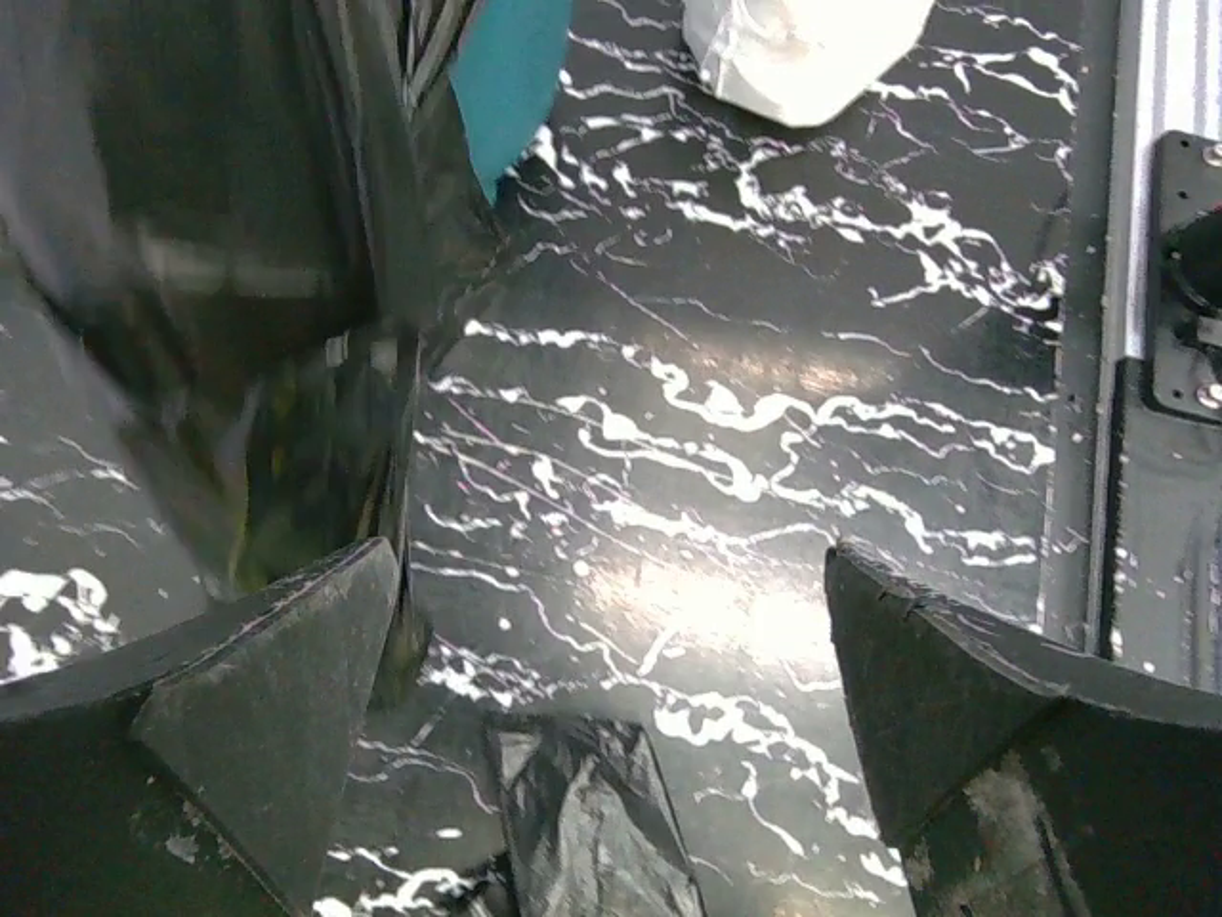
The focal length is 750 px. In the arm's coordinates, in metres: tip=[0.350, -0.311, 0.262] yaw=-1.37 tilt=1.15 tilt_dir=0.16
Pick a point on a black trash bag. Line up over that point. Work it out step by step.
Black trash bag: at (592, 830)
Spot straight below the gripper: (564, 637)
Gap right in the image ≈ 0.016 m
Gap up in the image ≈ -0.090 m
Image right, in the arm's axes = (cos(yaw), sin(yaw)) = (cos(-1.37), sin(-1.37)) = (0.199, -0.980)
Image up, in the arm's axes = (-sin(yaw), cos(yaw)) = (0.980, 0.199)
Move = gap right × image right + gap up × image up = 0.016 × (0.199, -0.980) + (-0.090) × (0.980, 0.199) = (-0.085, -0.034) m
Goal = tip + move = (0.350, -0.311) + (-0.085, -0.034) = (0.265, -0.345) m
Distance to move = √((-0.085)² + (-0.034)²) = 0.092 m
Lined up to begin with (within 0.02 m)? 0.092 ≥ 0.02, so no
